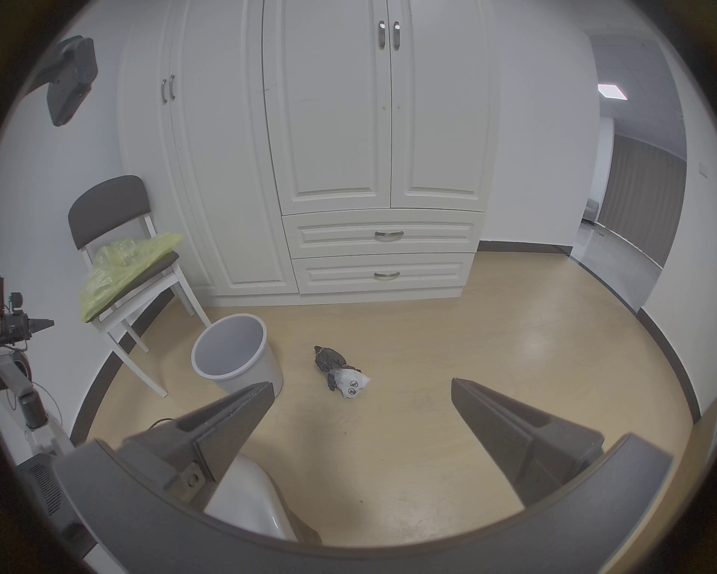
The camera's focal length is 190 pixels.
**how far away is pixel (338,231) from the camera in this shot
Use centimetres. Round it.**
I'd say 70 cm.

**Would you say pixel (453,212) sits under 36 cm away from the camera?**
no

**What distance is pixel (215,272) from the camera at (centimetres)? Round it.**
About 79 cm from the camera.

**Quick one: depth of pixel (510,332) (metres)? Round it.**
Its depth is about 0.72 m.

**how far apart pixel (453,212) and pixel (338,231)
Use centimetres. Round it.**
About 44 cm apart.

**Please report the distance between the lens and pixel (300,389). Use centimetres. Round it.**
That's 58 cm.

